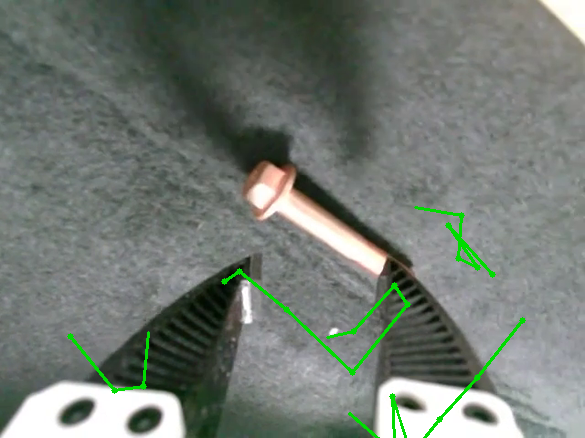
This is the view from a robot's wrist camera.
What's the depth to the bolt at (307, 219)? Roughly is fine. 15cm.
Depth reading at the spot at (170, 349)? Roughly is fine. 9cm.
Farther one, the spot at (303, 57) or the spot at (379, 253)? The spot at (379, 253).
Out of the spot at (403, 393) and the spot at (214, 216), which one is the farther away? The spot at (214, 216).
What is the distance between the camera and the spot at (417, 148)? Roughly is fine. 14cm.
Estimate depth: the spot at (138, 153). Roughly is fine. 14cm.
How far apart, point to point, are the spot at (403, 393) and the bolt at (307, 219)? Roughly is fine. 8cm.
